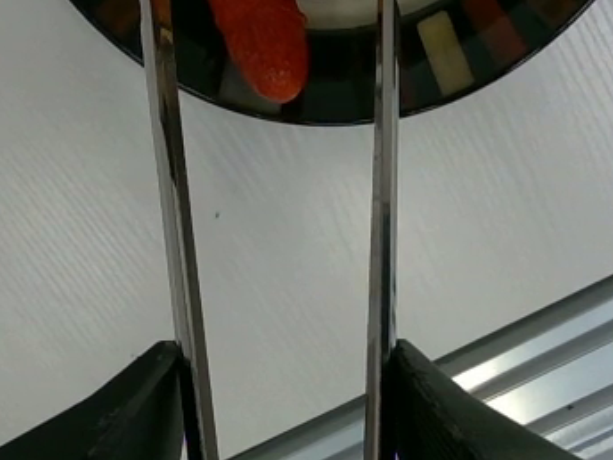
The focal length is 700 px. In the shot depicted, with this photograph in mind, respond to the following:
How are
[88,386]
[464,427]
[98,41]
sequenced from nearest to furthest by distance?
[464,427] < [98,41] < [88,386]

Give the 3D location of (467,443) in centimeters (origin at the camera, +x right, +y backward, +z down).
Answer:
(2.1, -8.9, 2.8)

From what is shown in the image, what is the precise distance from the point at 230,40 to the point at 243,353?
0.143 m

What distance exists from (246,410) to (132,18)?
7.01 inches

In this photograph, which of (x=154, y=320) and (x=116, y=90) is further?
(x=154, y=320)

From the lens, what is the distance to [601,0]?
0.860 feet

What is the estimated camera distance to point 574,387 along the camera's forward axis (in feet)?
1.027

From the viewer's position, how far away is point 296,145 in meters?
0.279

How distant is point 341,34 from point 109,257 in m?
0.133

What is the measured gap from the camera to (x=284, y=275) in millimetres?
297

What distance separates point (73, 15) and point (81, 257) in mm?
98

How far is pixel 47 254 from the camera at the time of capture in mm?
295

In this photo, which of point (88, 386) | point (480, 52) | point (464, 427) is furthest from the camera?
point (88, 386)

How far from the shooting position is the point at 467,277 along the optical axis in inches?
11.71

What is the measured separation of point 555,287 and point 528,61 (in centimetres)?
9.6

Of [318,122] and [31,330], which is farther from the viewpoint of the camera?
[31,330]

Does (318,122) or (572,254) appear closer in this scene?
(318,122)

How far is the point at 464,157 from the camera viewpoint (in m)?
0.281

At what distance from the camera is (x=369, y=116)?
25.0 centimetres

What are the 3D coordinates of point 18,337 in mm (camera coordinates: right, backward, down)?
(-131, -308, 49)

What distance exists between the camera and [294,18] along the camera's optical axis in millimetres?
227

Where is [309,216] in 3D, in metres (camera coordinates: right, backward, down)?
(0.001, -0.289, -0.005)

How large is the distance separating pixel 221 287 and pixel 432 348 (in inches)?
3.80
